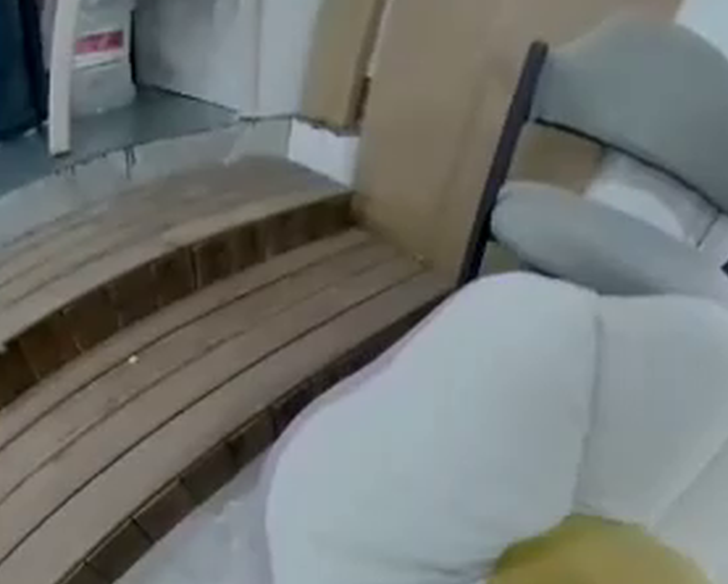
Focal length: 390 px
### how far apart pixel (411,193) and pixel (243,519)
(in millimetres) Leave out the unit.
817

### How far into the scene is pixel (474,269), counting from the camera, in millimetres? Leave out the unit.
564

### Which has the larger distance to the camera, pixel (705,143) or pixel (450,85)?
pixel (450,85)

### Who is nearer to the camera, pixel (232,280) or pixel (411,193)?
pixel (232,280)

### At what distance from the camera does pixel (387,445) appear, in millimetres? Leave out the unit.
332

